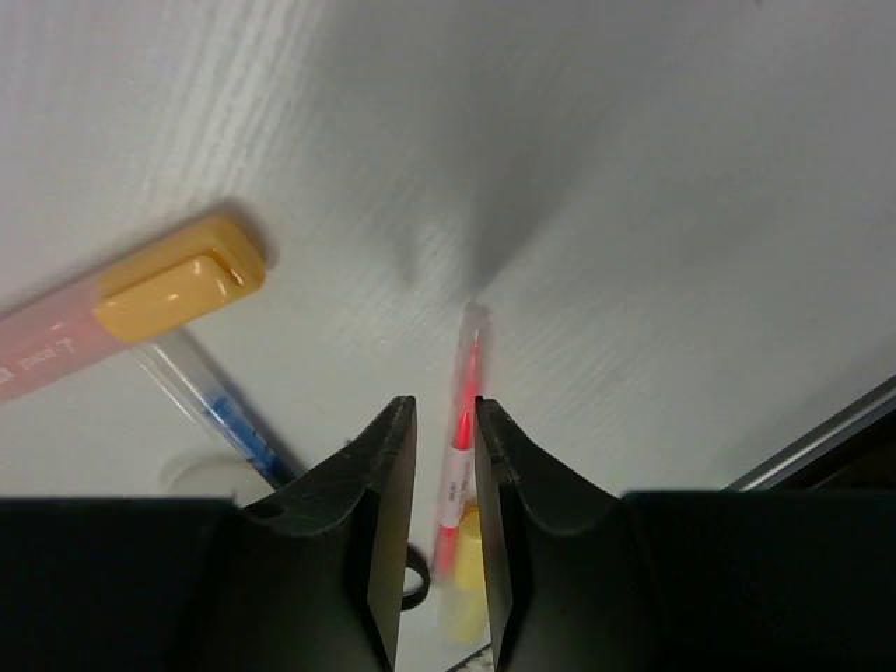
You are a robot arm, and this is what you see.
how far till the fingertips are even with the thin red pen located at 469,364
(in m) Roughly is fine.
0.03
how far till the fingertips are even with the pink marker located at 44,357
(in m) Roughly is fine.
0.02
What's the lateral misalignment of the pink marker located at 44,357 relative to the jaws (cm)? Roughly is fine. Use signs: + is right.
-12
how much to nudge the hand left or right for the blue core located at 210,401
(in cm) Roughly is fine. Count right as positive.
-8
